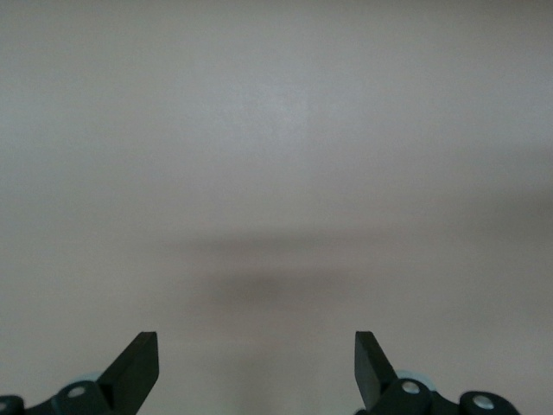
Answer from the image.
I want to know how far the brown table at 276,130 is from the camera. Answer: roughly 57.4 centimeters
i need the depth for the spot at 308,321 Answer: roughly 62.7 centimeters
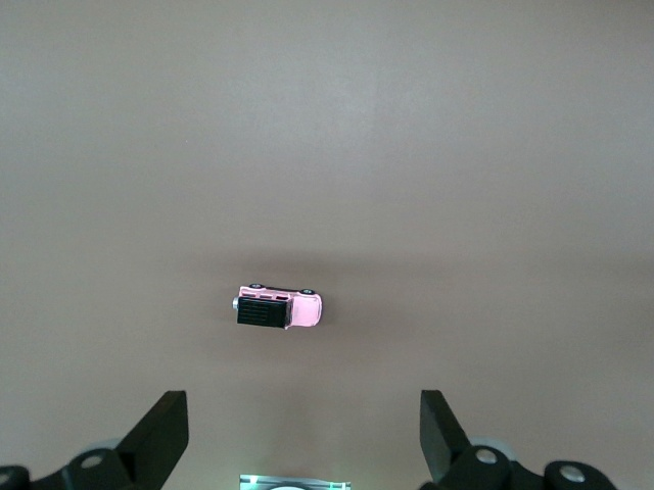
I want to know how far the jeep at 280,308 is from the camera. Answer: roughly 57.5 centimeters
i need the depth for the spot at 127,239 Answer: roughly 61.3 centimeters
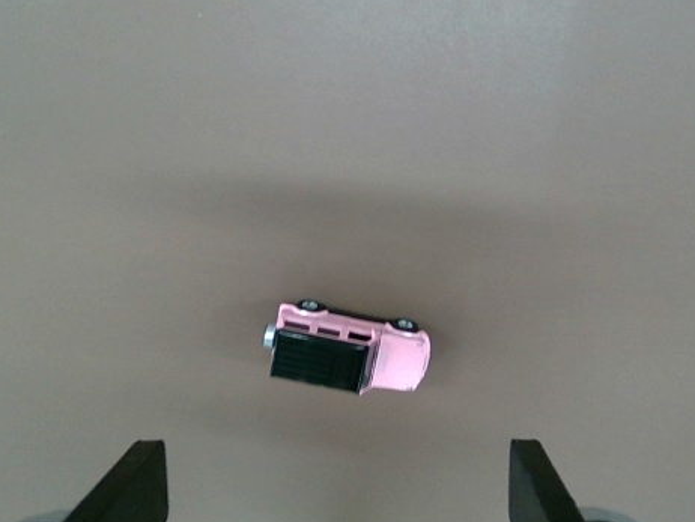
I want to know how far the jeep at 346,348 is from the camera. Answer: roughly 44.2 centimeters
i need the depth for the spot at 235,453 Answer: roughly 54.4 centimeters
